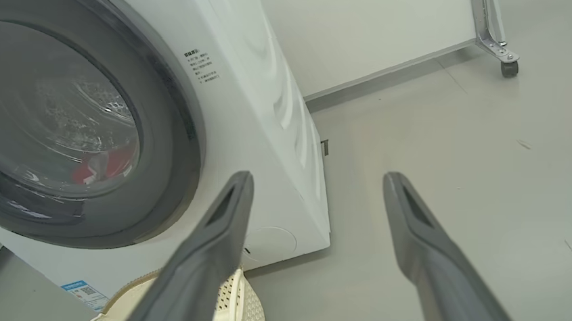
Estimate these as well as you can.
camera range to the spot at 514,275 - 501 millimeters.
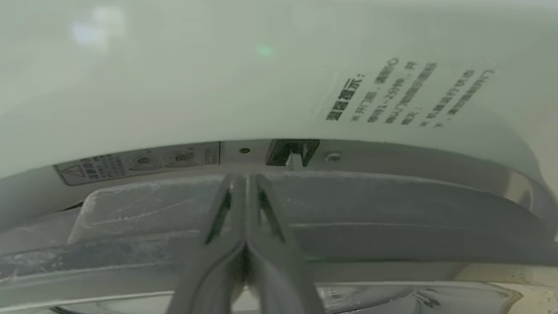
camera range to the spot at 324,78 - 135 millimeters.
